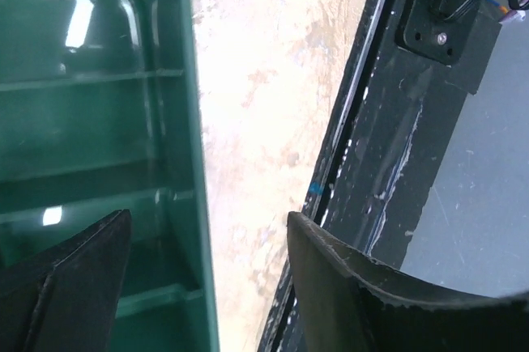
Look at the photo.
How far should the end effector advance along its axis to be level with the black rail at (380, 167), in inches? Answer in a sentence.
The fingertips would draw level with the black rail at (380, 167) after a forward move of 5 inches.
quick check: the black rail at (380, 167) left or right of the tool tip
Answer in a sentence.
Measured against the claw, the black rail at (380, 167) lies right.
